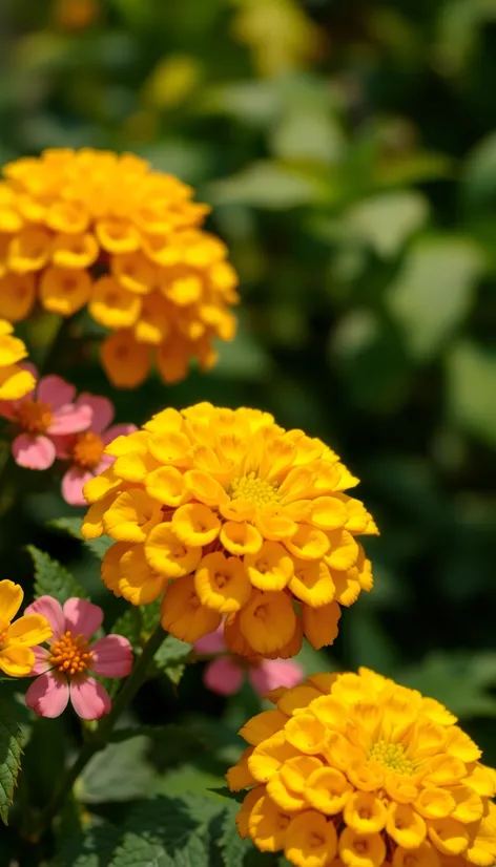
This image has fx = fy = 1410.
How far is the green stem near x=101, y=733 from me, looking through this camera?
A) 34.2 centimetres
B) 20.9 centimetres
B
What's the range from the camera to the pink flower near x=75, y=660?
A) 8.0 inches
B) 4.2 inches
A
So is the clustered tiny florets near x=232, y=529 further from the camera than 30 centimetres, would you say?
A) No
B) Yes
A
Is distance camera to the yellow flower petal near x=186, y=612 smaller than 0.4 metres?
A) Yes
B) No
A
